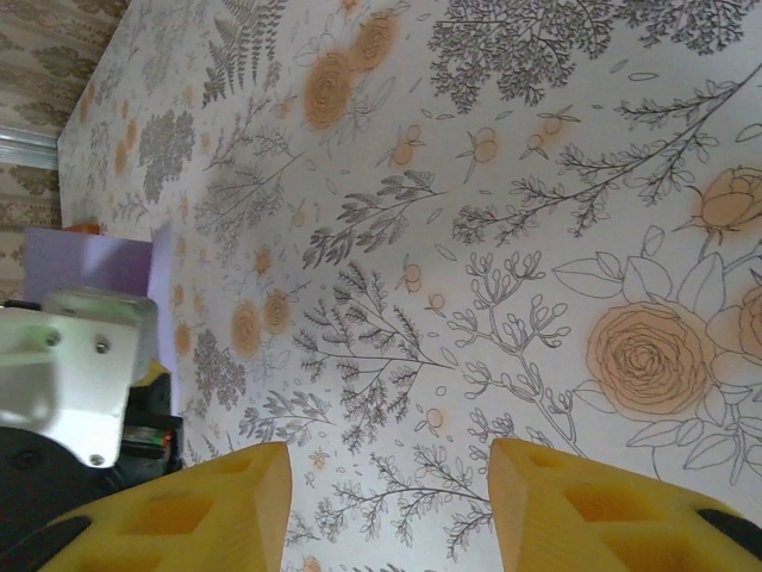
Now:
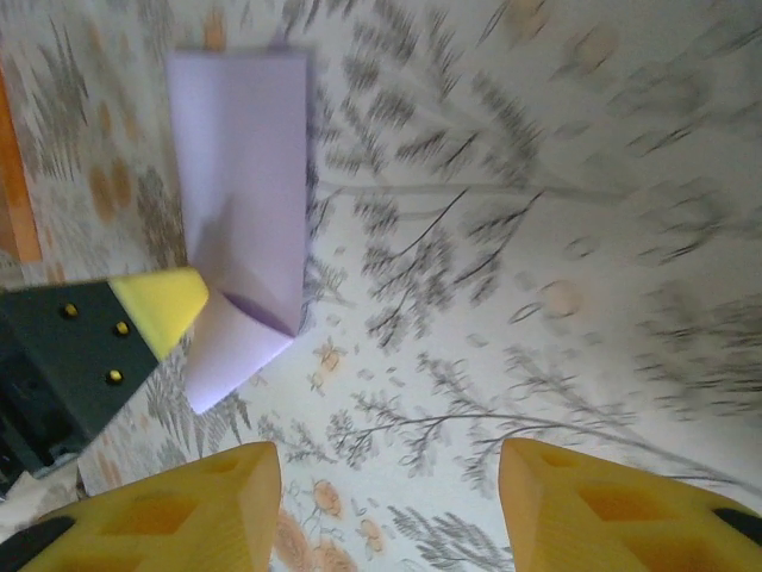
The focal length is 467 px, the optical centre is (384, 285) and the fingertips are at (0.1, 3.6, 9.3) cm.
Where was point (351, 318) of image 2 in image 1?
[333, 433]
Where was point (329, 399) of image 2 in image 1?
[317, 490]
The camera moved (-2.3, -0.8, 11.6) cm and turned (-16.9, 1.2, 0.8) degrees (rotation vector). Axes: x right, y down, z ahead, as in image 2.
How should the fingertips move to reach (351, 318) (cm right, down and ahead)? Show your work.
Match in image 1: (333, 433)
Lens distortion: small
Corrected for the turn = (333, 433) rotated by (16.9, -1.2, -0.8) degrees = (327, 291)
Shift in y = 291 - 318 = -27 px
Pixels from centre = 291 - 285 = 6 px
Depth = (focal length * move down - pixels from centre * move ahead) / shift = (467 * (-0.8) - 6 * 11.6) / (-27) = (-373.6 - 69.6) / (-27) = -443.2 / (-27) = 16.4 cm
Right of the camera = (x - centre x) * depth / focal length = (351 - 384) * 16.4 / 467 = -1.2 cm
Down from the camera = (y - centre y) * depth / focal length = (318 - 285) * 16.4 / 467 = 1.2 cm
From the fingertips = (right, down, depth) - fingertips = (-1.2, 1.2, 16.4) - (0.1, 3.6, 9.3) = (-1.3, -2.4, 7.1) cm
Between the fingers? no
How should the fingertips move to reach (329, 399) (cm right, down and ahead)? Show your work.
Match in image 1: (317, 490)
Lens distortion: small
Corrected for the turn = (317, 490) rotated by (16.9, -1.2, -0.8) degrees = (314, 342)
Shift in y = 342 - 399 = -57 px
Pixels from centre = 342 - 285 = 57 px
Depth = (focal length * move down - pixels from centre * move ahead) / shift = (467 * (-0.8) - 57 * 11.6) / (-57) = (-373.6 - 661.2) / (-57) = -1034.8 / (-57) = 18.2 cm
Right of the camera = (x - centre x) * depth / focal length = (329 - 384) * 18.2 / 467 = -2.1 cm
Down from the camera = (y - centre y) * depth / focal length = (399 - 285) * 18.2 / 467 = 4.4 cm
From the fingertips = (right, down, depth) - fingertips = (-2.1, 4.4, 18.2) - (0.1, 3.6, 9.3) = (-2.2, 0.8, 8.9) cm
Between the fingers? no
